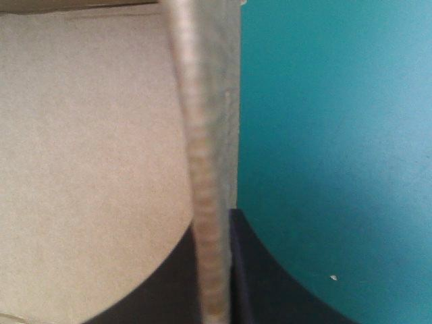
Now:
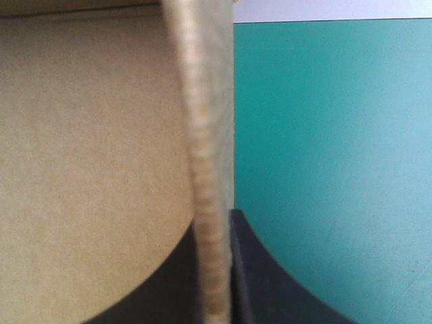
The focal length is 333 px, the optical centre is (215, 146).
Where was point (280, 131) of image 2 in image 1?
[291, 14]
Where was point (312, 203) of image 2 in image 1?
[322, 91]
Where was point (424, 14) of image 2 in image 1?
out of view
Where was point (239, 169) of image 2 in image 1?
[245, 60]
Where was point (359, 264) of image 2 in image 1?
[366, 151]
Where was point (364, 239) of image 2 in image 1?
[374, 125]
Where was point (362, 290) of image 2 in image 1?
[367, 176]
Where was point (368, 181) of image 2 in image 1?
[386, 63]
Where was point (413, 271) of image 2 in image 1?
[425, 155]
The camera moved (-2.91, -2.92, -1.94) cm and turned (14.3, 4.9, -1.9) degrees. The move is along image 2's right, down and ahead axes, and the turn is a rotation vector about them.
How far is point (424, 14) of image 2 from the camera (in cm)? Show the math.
Same point in image 1: out of view, so can't triangulate
Estimated depth ≈ 41.9 cm
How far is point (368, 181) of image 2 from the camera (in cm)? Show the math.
Same point in image 1: (386, 63)
Lens distortion: small
With the camera's turn undone = (386, 63) rotated by (-14.3, -4.9, 1.9) degrees = (348, 154)
Disparity in y = 154 - 181 = -27 px
Pixels from centre = 154 - 146 = 8 px
Depth = (focal length · move down - pixels from centre · move ahead) / disparity = (333 · (-2.92) - 8 · (-1.94)) / (-27) = (-972.36 - (-15.52)) / (-27) = -956.84 / (-27) = 35.4 cm
